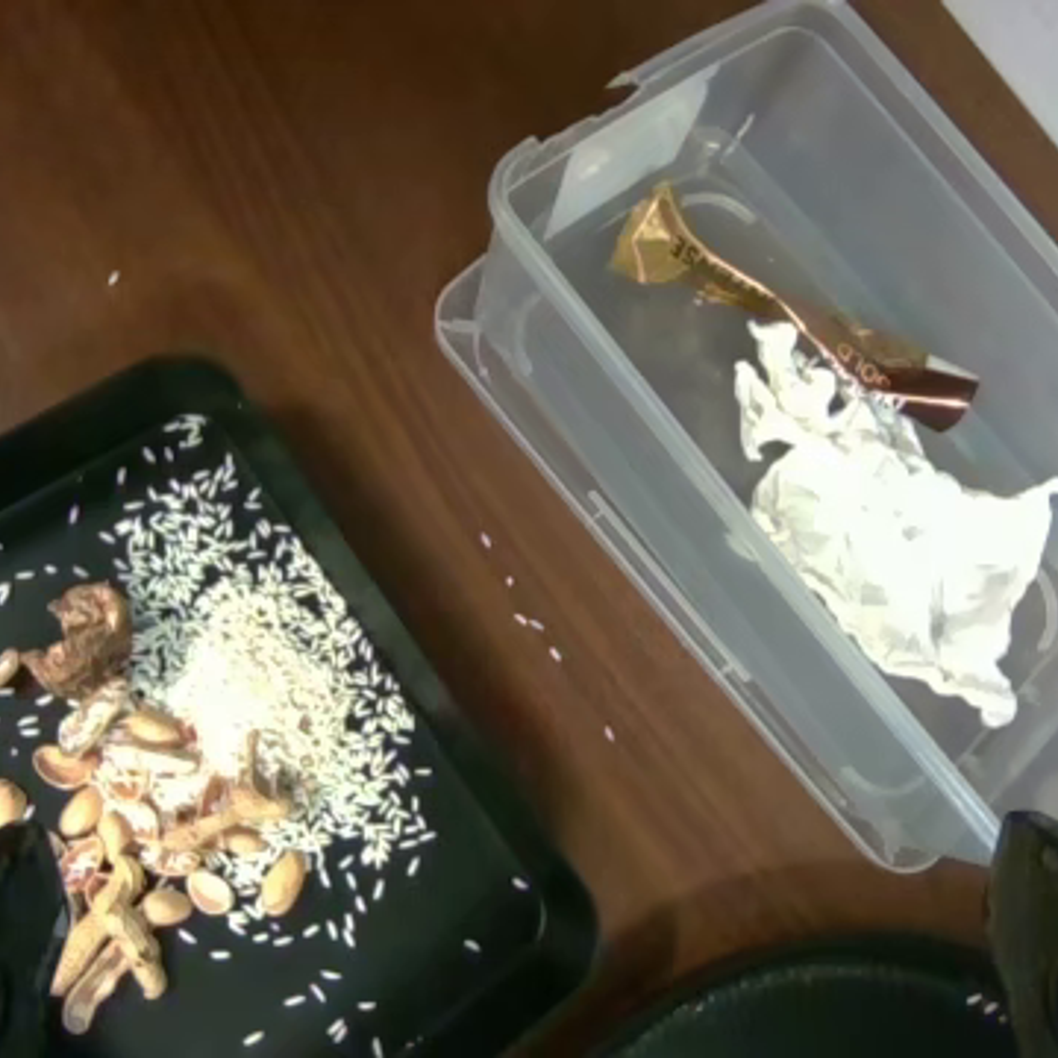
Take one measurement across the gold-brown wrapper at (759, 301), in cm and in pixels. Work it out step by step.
Physical size ≈ 17.0 cm
Edge pixels: (630, 220), (953, 423)
Size in pixels = sqrt((953 - 630)^2 + (423 - 220)^2) = 381 px
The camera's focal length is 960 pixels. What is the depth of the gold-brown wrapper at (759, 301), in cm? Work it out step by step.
Distance from the camera = focal length * physical size / size in pixels = 960 * 17.0 / 381 = 42.8 cm
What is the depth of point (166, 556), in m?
0.365
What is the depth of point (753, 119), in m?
0.445
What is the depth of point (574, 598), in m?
0.403
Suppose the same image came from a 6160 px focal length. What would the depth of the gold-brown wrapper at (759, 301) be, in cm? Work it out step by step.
Distance from the camera = focal length * physical size / size in pixels = 6160 * 17.0 / 381 = 274.9 cm
